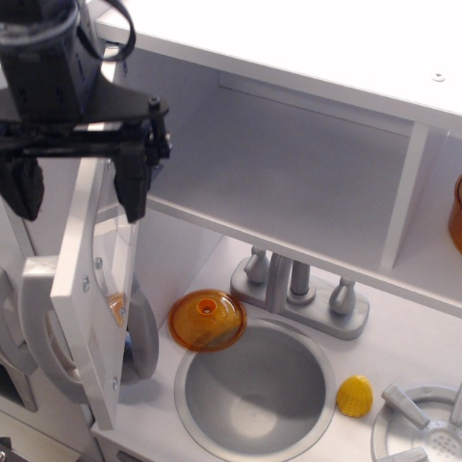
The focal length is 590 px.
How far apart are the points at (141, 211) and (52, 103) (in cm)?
7.3
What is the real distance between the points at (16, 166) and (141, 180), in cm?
6.3
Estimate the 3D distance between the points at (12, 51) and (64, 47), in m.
0.021
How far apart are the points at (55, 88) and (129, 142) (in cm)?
4.2
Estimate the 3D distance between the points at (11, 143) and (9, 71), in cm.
4.7
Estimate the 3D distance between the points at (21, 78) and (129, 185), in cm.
7.0
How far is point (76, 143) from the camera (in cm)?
28.0
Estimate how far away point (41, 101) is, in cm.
25.4
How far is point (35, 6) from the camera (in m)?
0.218
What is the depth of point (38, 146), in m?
0.282
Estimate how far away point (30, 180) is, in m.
0.306
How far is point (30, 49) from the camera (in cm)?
22.6
